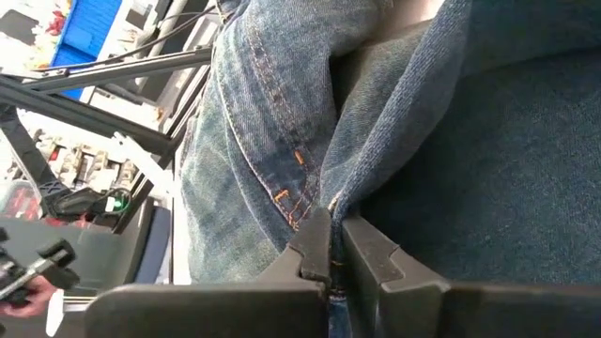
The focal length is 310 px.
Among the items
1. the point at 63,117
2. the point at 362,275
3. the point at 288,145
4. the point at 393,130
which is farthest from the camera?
the point at 63,117

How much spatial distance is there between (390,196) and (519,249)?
0.175 ft

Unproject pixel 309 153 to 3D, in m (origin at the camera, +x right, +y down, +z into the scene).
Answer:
(0.004, -0.008, 0.145)

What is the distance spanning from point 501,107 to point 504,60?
0.062 ft

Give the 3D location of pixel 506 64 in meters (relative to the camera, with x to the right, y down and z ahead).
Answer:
(0.085, -0.044, 0.124)

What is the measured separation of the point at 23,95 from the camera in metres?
0.451

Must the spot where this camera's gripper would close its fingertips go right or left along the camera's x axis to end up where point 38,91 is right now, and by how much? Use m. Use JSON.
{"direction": "left", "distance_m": 0.411}

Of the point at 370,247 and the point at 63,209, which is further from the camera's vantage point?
the point at 63,209

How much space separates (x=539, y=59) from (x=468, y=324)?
0.431ft

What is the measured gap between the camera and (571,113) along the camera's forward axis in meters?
0.113

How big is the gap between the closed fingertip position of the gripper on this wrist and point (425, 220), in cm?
5.2

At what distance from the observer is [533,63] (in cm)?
12.2

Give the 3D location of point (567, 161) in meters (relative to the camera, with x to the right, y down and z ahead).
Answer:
(0.097, -0.003, 0.110)

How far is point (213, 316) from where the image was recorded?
0.034 metres

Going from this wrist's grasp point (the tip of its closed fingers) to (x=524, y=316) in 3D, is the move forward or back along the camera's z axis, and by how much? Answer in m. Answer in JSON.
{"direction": "back", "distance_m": 0.075}

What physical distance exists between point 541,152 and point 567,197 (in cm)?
1.9

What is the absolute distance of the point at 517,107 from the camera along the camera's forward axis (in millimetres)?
123

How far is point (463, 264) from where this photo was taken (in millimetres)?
123

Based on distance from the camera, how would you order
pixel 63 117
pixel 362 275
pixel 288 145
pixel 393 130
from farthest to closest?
pixel 63 117, pixel 288 145, pixel 393 130, pixel 362 275

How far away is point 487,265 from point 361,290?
0.076 metres

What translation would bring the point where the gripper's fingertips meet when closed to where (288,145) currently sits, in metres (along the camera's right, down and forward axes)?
(-0.017, -0.031, 0.037)

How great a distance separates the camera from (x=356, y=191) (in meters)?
0.098

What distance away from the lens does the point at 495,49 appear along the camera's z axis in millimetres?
121

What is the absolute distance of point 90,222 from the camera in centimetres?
64.4

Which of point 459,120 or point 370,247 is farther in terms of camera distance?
point 459,120

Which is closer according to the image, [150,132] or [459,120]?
[459,120]

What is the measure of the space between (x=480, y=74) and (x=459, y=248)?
74mm
